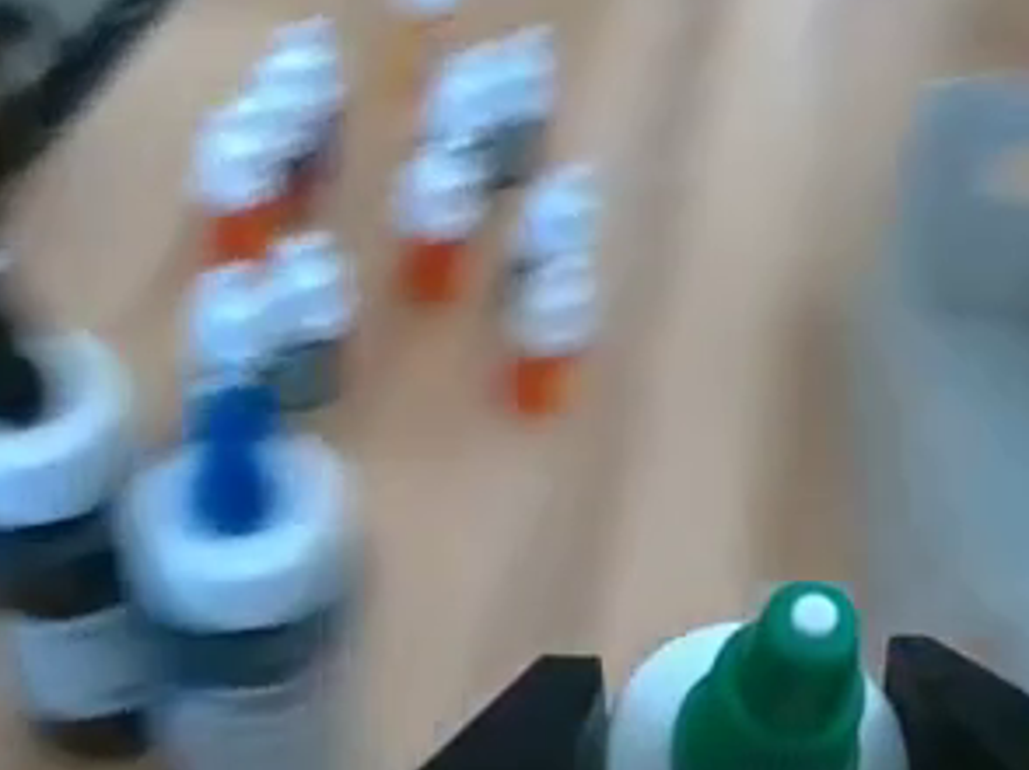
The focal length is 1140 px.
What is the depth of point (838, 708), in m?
0.083
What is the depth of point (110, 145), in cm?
33.1
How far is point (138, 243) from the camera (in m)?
0.311
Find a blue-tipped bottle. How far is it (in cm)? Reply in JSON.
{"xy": [236, 523], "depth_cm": 15.5}
